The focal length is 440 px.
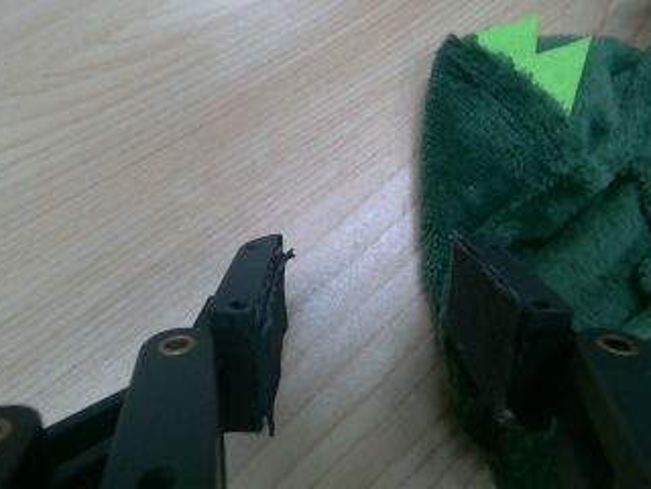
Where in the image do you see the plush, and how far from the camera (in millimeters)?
(623, 184), 128 millimeters

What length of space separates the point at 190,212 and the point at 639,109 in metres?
0.138

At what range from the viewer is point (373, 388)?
0.116m

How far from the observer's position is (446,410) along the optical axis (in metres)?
0.115

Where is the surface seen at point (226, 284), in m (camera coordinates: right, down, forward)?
(-0.018, 0.007, 0.080)

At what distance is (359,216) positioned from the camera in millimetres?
132

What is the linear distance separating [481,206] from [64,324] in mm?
117

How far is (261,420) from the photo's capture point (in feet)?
0.255

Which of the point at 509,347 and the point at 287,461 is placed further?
the point at 287,461

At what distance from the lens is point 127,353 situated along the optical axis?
115 mm

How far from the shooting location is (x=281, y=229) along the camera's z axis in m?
0.130

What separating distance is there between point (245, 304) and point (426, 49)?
123mm

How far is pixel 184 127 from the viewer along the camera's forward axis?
139mm

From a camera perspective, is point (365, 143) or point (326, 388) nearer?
point (326, 388)

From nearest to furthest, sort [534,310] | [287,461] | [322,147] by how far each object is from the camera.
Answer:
[534,310]
[287,461]
[322,147]

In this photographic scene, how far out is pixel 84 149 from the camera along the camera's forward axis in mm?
134

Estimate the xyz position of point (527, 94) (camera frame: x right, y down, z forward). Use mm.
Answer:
(58, -43, 126)
